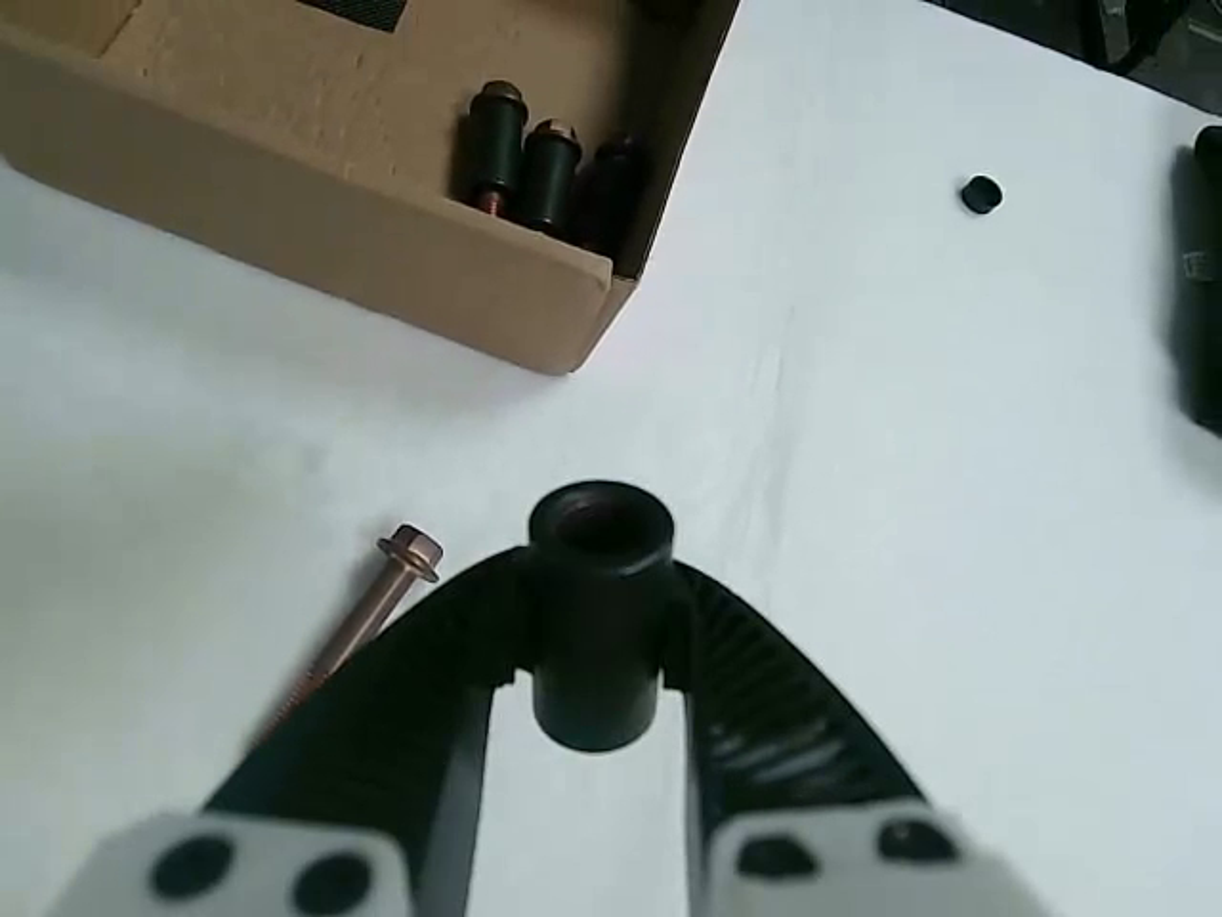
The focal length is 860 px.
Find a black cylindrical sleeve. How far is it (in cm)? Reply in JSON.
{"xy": [600, 574], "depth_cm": 11.3}
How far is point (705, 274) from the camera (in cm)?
31.8
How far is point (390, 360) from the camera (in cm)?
27.4
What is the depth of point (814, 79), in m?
0.37
